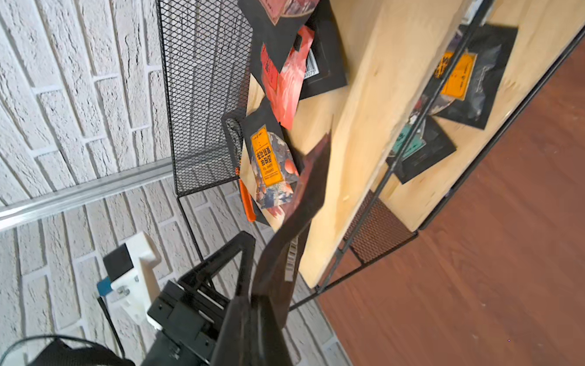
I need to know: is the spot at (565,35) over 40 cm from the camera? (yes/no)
No
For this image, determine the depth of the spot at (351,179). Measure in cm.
20.3 cm
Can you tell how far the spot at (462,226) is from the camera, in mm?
346 mm
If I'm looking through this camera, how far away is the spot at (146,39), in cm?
46.5 cm
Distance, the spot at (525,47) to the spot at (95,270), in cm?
75.6 cm
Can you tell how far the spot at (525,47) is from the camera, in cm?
24.1 cm
